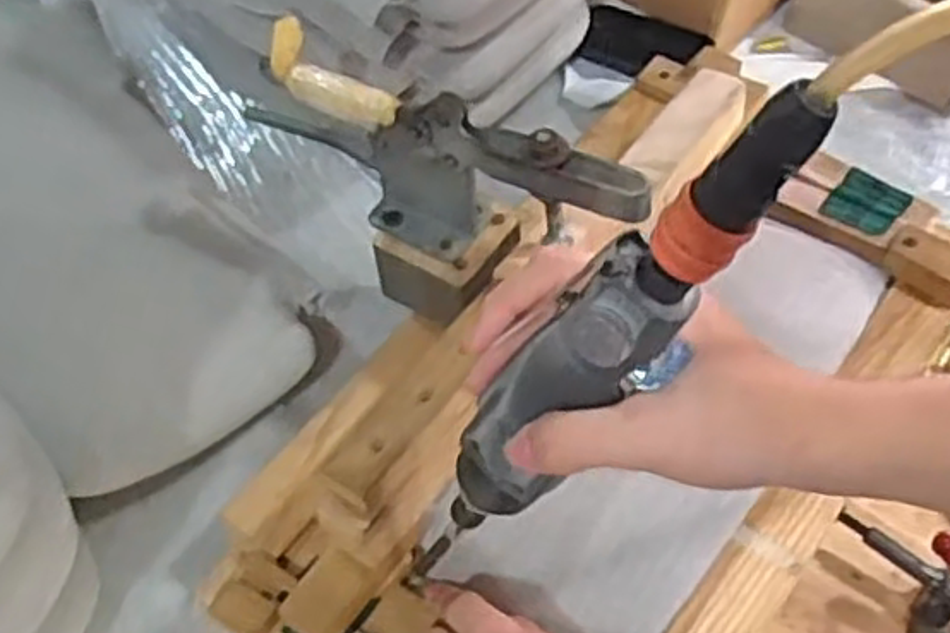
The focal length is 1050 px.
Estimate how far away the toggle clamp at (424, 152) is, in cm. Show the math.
Endpoints: (268, 52), (647, 218)
Physical size ≈ 24.5 cm
Apparent size = √((647 - 268)² + (218 - 52)²) = 414 px
Distance = focal length × physical size / apparent size = 1050 × 24.5 / 414 = 62.1 cm
